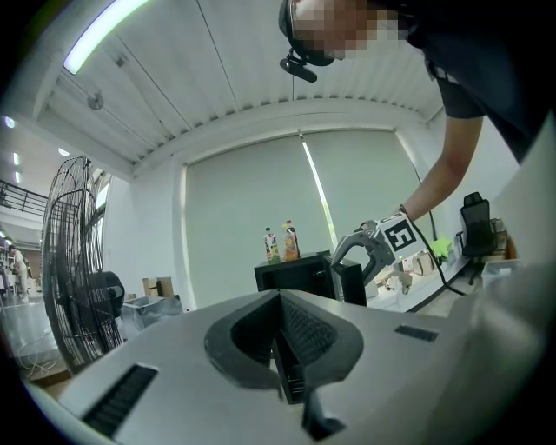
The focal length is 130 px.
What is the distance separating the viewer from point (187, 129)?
1435 mm

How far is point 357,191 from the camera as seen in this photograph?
55.36 inches

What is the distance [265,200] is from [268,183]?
0.696 feet

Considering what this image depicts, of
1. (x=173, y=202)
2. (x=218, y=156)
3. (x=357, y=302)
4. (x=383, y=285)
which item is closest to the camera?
(x=357, y=302)

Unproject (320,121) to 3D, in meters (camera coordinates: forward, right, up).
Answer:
(1.480, 0.616, 1.430)

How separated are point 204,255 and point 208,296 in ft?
1.688

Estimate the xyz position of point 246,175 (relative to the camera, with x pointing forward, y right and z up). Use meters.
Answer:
(1.571, -0.365, 0.627)

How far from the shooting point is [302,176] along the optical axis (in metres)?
1.497

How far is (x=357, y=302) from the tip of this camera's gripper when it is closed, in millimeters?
235

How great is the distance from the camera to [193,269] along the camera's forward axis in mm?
1442

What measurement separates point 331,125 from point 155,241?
2.805 m

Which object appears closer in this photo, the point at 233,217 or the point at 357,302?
the point at 357,302

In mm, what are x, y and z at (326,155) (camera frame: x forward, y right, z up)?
(1517, 657, 903)

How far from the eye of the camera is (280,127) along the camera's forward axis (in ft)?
4.985

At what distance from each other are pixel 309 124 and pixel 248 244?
176.5 cm

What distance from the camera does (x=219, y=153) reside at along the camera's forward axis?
65.52 inches

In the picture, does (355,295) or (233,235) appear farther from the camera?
(233,235)

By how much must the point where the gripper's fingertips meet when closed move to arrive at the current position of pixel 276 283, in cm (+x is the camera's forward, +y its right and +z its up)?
(61.9, 0.0, -29.1)

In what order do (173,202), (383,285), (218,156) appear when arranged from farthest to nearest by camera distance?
(218,156), (173,202), (383,285)

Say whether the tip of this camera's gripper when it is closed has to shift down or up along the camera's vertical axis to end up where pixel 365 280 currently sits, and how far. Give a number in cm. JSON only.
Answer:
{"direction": "down", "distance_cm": 8.2}

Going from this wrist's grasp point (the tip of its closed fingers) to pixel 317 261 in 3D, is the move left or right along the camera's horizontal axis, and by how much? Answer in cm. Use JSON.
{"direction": "right", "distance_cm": 20.6}

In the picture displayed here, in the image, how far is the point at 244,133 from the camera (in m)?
1.530

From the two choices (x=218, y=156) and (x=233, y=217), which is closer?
(x=233, y=217)

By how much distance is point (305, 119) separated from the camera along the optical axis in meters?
1.469

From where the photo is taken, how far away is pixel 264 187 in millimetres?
1520

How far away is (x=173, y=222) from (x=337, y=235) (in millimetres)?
1914

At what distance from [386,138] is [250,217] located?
2.410 meters
